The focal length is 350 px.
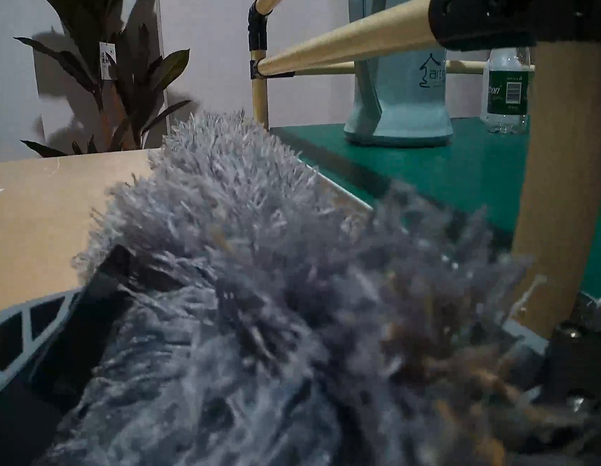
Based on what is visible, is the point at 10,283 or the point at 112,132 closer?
the point at 10,283

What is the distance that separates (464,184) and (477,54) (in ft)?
6.589

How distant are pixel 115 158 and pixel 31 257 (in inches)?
14.37

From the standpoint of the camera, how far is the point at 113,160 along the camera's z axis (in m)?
0.513

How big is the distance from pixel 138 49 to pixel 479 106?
1.840 meters

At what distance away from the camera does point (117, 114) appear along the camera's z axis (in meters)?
1.139

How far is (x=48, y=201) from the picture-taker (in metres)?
0.318

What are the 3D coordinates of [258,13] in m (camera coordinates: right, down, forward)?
(-0.063, -0.360, 0.519)

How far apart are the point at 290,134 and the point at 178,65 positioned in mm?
901

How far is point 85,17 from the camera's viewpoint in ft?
2.942

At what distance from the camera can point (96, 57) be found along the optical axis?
0.975 metres

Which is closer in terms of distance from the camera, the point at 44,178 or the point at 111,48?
the point at 44,178

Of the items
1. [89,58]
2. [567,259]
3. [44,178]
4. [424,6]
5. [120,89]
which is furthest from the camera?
[120,89]

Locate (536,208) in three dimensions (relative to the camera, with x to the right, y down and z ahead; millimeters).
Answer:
(81, -7, 118)

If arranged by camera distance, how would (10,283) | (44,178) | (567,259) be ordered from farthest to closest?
(44,178) → (10,283) → (567,259)

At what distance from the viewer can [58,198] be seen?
32.6 cm

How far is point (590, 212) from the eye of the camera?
0.107 m

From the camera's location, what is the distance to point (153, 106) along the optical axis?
1.223 meters

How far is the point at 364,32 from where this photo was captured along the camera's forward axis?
20.8 cm

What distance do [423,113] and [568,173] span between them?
341 mm

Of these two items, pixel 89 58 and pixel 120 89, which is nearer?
pixel 89 58

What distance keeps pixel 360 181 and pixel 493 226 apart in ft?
0.365

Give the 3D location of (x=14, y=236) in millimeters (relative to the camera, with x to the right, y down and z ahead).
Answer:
(-224, 8, 235)
